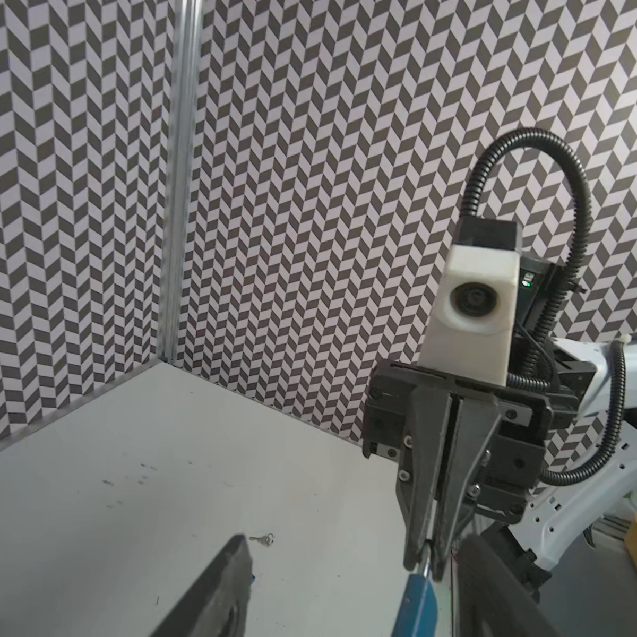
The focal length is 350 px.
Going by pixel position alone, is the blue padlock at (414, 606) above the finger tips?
No.

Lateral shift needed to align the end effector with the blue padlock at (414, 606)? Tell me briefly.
For the blue padlock at (414, 606): 2 cm right.

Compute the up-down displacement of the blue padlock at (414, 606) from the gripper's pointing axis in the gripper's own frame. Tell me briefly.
Around 4 cm down, I think.

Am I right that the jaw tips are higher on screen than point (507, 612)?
Yes.

